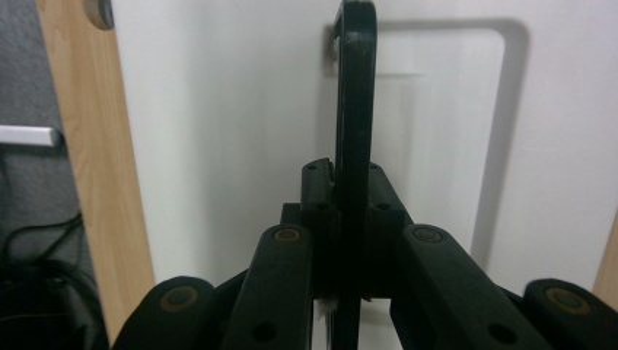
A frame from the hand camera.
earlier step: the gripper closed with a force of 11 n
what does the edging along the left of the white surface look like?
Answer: it's a light tan strip with a wood grain look.
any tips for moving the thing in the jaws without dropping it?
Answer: keep a firm, steady grip on it and move slowly so it doesn't twist or slip out.
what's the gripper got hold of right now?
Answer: it's holding a dark, glossy handle-like piece with a rounded looped end.
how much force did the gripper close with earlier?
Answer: 11 n
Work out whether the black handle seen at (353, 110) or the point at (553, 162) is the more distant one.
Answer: The point at (553, 162)
